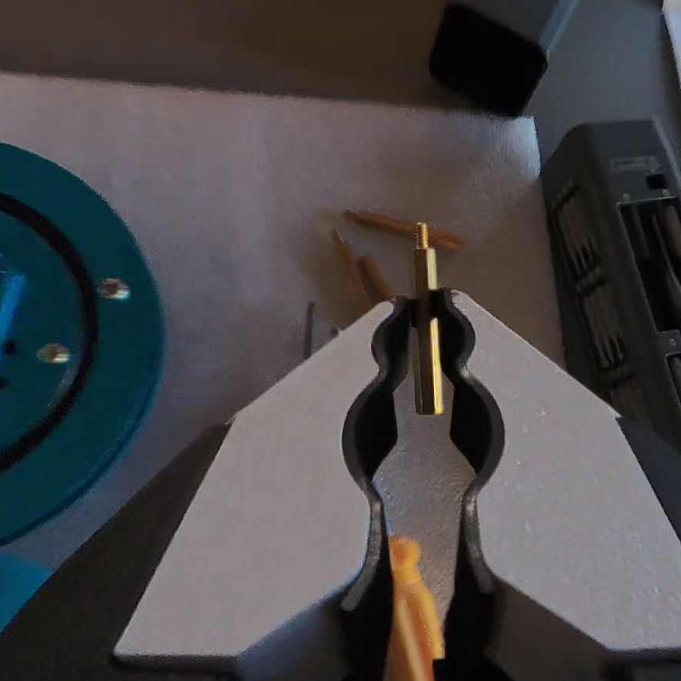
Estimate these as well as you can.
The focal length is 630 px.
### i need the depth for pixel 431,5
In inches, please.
10.9in, roughly.

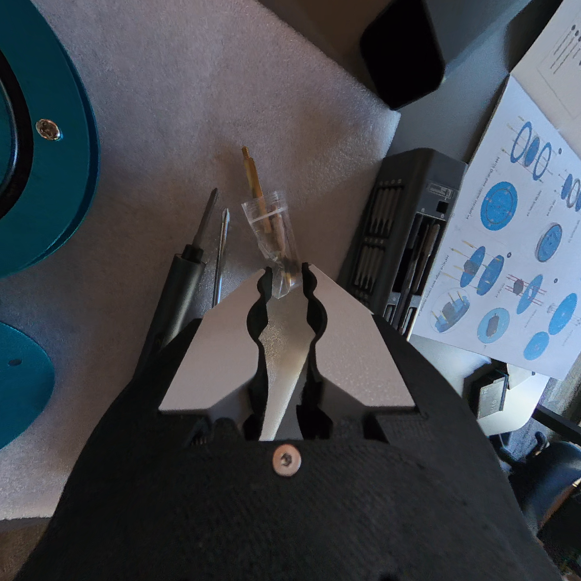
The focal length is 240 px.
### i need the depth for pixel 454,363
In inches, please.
10.3in, roughly.

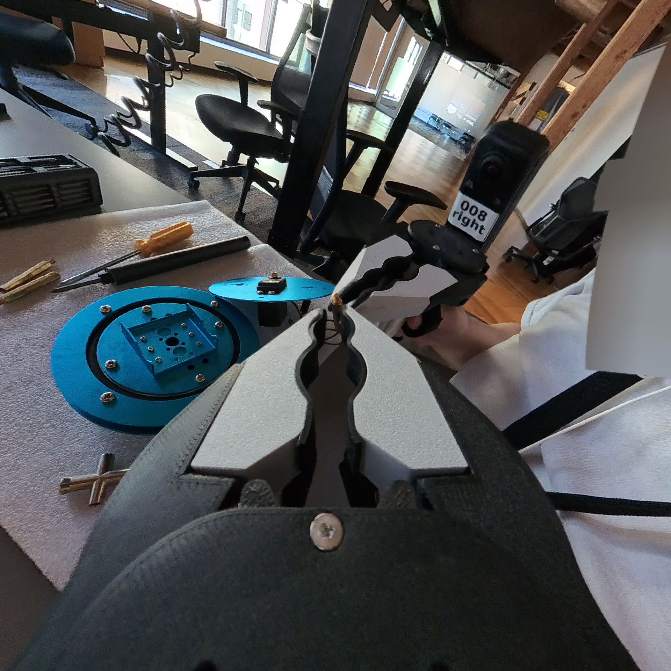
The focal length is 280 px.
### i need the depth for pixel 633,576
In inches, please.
5.9in, roughly.

